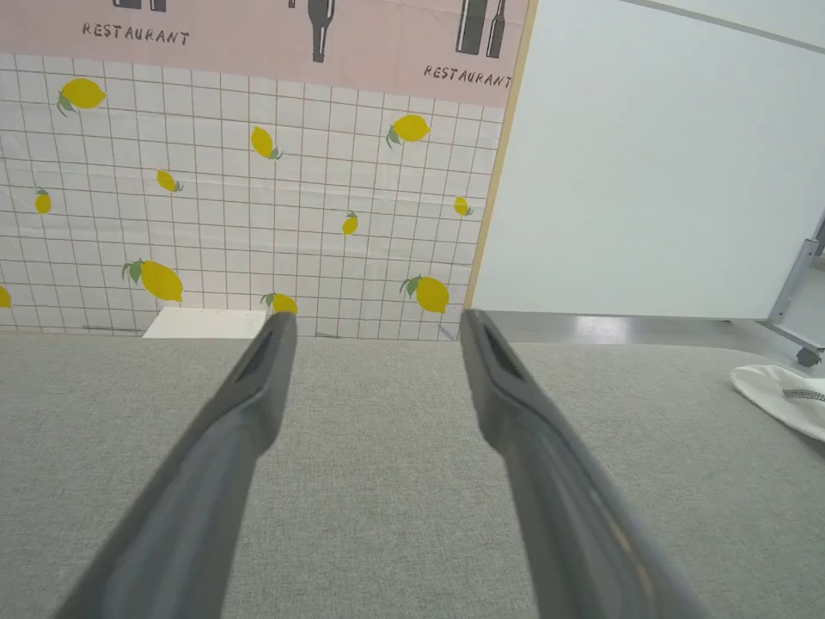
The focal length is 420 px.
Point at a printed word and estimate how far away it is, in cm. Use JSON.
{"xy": [450, 74], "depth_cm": 78.9}
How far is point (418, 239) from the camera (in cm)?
91.9
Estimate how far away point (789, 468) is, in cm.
31.8
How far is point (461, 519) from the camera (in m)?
0.251
